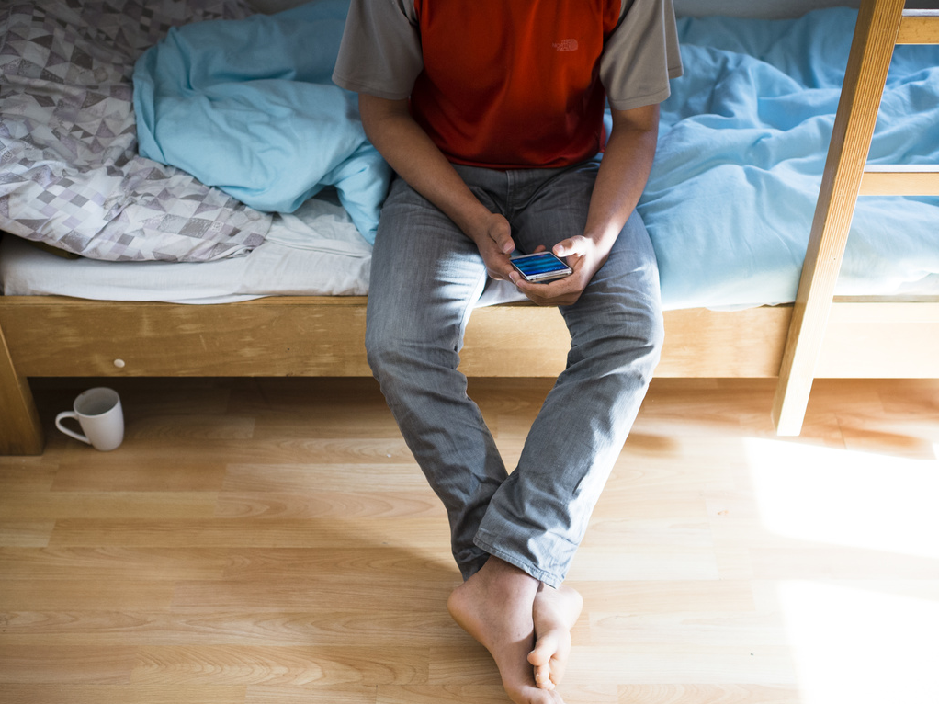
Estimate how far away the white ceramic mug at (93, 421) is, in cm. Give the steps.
Endpoints: (55, 419), (123, 419)
Physical size ≈ 12.4 cm
Size in the image = 123 − 55 = 68 px
Focal length ≈ 870 px
Distance from the camera = focal length × physical size / size in the image = 870 × 12.4 / 68 = 158.6 cm
